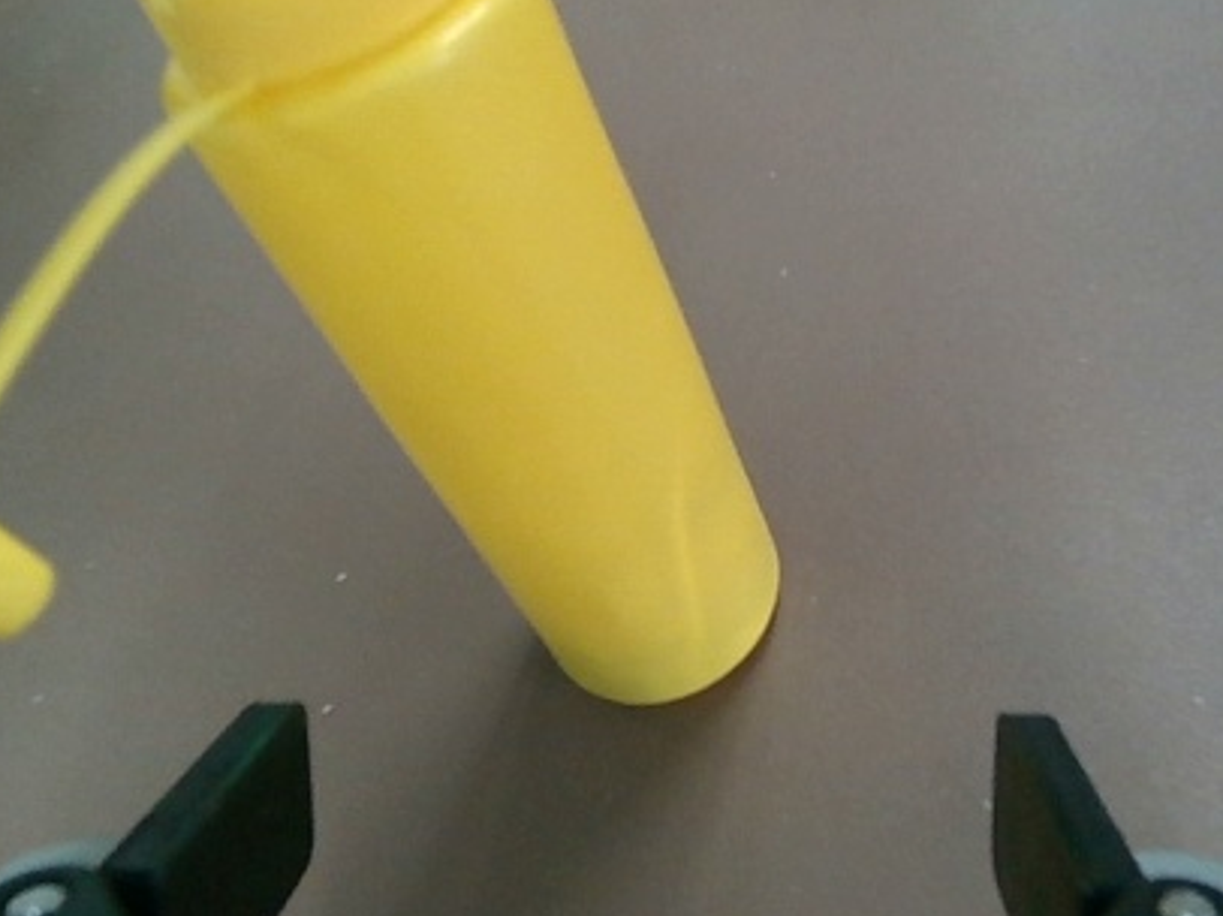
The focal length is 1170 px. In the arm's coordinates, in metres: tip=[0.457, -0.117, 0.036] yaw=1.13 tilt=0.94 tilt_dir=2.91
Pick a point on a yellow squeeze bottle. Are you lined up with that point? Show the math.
Yellow squeeze bottle: at (375, 67)
Spot straight below the gripper: (747, 849)
Gap right in the image ≈ -0.001 m
Gap up in the image ≈ 0.030 m
Image right, in the arm's axes = (cos(yaw), sin(yaw)) = (cos(1.13), sin(1.13)) = (0.427, 0.904)
Image up, in the arm's axes = (-sin(yaw), cos(yaw)) = (-0.904, 0.427)
Move = gap right · image right + gap up · image up = -0.001 · (0.427, 0.904) + 0.030 · (-0.904, 0.427) = (-0.028, 0.012) m
Goal = tip + move = (0.457, -0.117) + (-0.028, 0.012) = (0.429, -0.105) m
Distance to move = √((-0.028)² + 0.012²) = 0.030 m
Lined up (within 0.02 m)? 0.030 ≥ 0.02, so no
